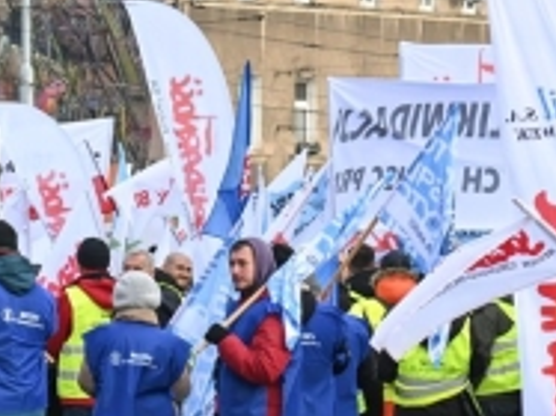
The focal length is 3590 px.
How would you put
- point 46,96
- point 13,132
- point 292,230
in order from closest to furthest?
point 292,230 < point 13,132 < point 46,96

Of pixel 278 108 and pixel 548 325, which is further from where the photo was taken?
pixel 278 108

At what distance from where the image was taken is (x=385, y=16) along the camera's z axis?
7416 centimetres

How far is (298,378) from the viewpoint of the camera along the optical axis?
17.1 m

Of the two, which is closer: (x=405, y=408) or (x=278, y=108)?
(x=405, y=408)

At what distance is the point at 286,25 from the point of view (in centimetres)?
7170

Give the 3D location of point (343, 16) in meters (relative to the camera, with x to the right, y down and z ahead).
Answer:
(1.33, -3.90, 73.12)

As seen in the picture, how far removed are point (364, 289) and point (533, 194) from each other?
479 cm

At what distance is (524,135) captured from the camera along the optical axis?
16639mm

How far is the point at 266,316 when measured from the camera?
16.8 metres

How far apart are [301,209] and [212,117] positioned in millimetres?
3513

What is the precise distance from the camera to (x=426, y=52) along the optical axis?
90.7 feet

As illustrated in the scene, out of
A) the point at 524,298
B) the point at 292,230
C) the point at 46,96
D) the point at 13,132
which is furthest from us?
the point at 46,96

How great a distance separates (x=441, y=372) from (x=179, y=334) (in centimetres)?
303

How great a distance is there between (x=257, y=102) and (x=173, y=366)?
2067 inches

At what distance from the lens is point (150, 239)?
86.6 feet

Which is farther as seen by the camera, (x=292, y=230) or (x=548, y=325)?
(x=292, y=230)

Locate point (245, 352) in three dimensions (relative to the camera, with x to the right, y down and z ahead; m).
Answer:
(-0.15, 0.68, 16.82)

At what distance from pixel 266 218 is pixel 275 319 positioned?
17.9 ft

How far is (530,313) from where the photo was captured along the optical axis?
1714 cm

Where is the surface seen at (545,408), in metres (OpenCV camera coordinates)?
(1.27, 0.95, 17.08)

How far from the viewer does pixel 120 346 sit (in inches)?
674

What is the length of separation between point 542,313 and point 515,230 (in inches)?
37.2
